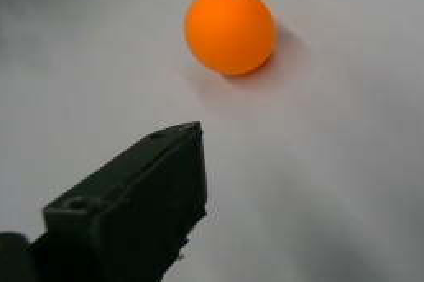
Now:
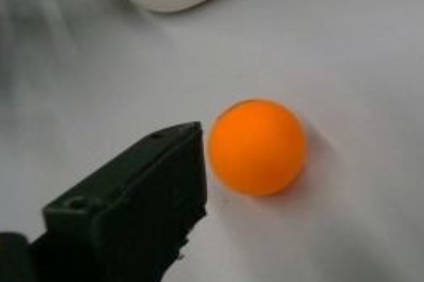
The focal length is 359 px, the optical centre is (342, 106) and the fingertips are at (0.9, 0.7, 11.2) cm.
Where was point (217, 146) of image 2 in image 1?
[192, 24]
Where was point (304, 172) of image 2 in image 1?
[276, 60]
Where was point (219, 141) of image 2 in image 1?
[194, 20]
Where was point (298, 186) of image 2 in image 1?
[270, 71]
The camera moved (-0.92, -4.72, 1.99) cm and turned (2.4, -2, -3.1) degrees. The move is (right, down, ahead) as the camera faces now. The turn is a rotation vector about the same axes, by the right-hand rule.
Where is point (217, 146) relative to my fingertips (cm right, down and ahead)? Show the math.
In image 1: (192, 24)
Lens distortion: small
With the camera's turn undone = (192, 24) rotated by (-2.4, 2, 3.1) degrees = (212, 33)
Shift in y = 33 - 146 = -113 px
Pixels from centre = 33 - 106 = -73 px
Depth = (focal length * move down - pixels from centre * move ahead) / shift = (359 * (-4.72) - (-73) * 1.99) / (-113) = (-1694.48 - (-145.27)) / (-113) = -1549.21 / (-113) = 13.7 cm
Right of the camera = (x - centre x) * depth / focal length = (217 - 342) * 13.7 / 359 = -4.8 cm
Down from the camera = (y - centre y) * depth / focal length = (146 - 106) * 13.7 / 359 = 1.5 cm
From the fingertips = (right, down, depth) - fingertips = (-4.8, 1.5, 13.7) - (0.9, 0.7, 11.2) = (-5.7, 0.8, 2.5) cm
Between the fingers? no
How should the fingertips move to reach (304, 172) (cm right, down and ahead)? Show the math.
In image 1: (276, 60)
Lens distortion: small
With the camera's turn undone = (276, 60) rotated by (-2.4, 2, 3.1) degrees = (291, 72)
Shift in y = 72 - 172 = -100 px
Pixels from centre = 72 - 106 = -34 px
Depth = (focal length * move down - pixels from centre * move ahead) / shift = (359 * (-4.72) - (-34) * 1.99) / (-100) = (-1694.48 - (-67.66)) / (-100) = -1626.82 / (-100) = 16.3 cm
Right of the camera = (x - centre x) * depth / focal length = (304 - 342) * 16.3 / 359 = -1.7 cm
Down from the camera = (y - centre y) * depth / focal length = (172 - 106) * 16.3 / 359 = 3.0 cm
From the fingertips = (right, down, depth) - fingertips = (-1.7, 3.0, 16.3) - (0.9, 0.7, 11.2) = (-2.6, 2.3, 5.1) cm
Between the fingers? no
